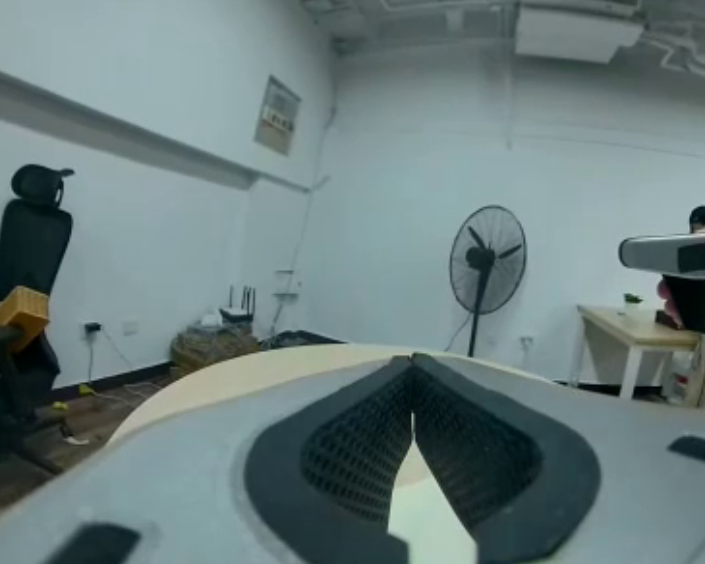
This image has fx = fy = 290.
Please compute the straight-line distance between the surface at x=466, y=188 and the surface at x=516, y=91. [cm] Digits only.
101.0
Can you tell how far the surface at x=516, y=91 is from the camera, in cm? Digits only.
190.6
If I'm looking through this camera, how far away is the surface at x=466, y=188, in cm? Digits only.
221.9
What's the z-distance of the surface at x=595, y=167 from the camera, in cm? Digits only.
174.8
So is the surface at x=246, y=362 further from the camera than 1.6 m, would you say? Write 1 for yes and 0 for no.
0
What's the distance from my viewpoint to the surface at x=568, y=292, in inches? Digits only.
78.3
